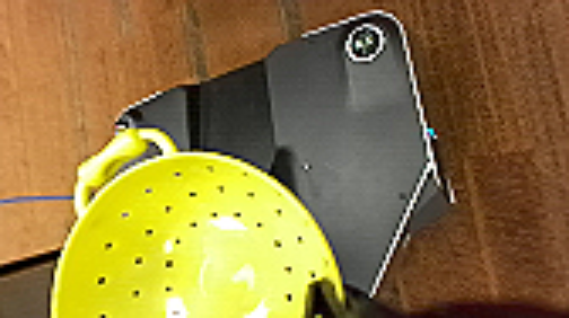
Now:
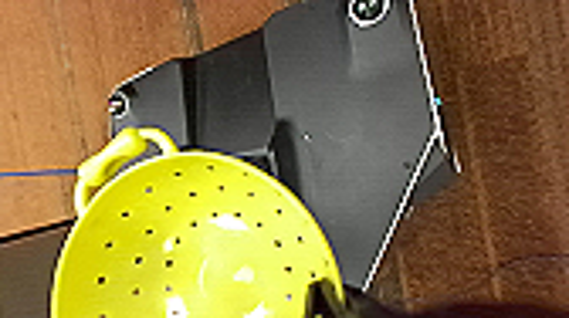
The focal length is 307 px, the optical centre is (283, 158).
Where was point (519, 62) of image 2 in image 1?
[526, 157]
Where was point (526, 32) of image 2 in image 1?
[531, 130]
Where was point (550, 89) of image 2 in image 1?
[557, 186]
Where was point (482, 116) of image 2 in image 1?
[490, 207]
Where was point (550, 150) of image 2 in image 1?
[560, 246]
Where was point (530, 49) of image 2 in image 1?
[536, 146]
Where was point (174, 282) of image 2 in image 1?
moved
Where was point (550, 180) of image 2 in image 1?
[561, 277]
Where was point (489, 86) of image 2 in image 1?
[496, 177]
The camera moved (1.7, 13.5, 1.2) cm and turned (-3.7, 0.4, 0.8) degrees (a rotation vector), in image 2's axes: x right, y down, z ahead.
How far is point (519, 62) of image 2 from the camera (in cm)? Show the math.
Same point in image 1: (526, 157)
Lens distortion: small
Without the rotation = (526, 157) rotated by (3.7, -0.4, -0.8) degrees = (523, 134)
Disparity in y = 134 - 62 = 72 px
Pixels from centre = 134 - 158 = -24 px
Depth = (focal length × move down - pixels from centre × move ahead) / disparity = (307 × 13.5 - (-24) × 1.2) / 72 = (4144.5 - (-28.8)) / 72 = 4173.3 / 72 = 58.0 cm
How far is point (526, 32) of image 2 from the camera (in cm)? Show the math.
Same point in image 1: (531, 130)
Lens distortion: small
Without the rotation = (531, 130) rotated by (3.7, -0.4, -0.8) degrees = (529, 107)
Disparity in y = 107 - 32 = 75 px
Pixels from centre = 107 - 158 = -51 px
Depth = (focal length × move down - pixels from centre × move ahead) / disparity = (307 × 13.5 - (-51) × 1.2) / 75 = (4144.5 - (-61.2)) / 75 = 4205.7 / 75 = 56.1 cm
